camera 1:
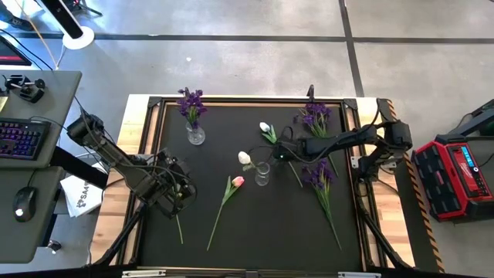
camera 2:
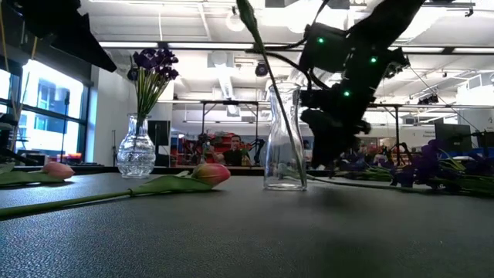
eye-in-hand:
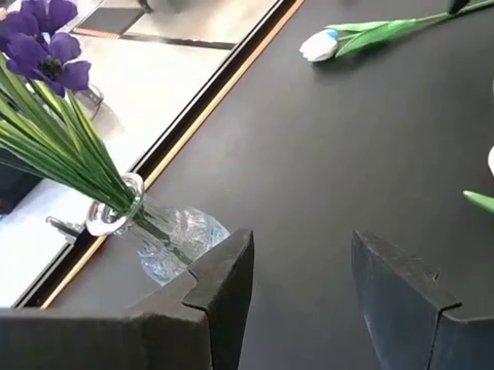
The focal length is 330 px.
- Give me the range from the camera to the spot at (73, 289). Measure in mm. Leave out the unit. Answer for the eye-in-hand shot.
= 420
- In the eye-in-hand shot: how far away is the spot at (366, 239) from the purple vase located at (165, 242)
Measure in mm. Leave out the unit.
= 189
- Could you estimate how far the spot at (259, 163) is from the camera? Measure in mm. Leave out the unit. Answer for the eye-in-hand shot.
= 386
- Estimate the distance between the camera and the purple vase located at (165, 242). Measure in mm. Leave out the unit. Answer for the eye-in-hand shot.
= 254
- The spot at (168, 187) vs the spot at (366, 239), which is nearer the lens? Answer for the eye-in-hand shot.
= spot at (366, 239)
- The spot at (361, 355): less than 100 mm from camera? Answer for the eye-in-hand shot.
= nope
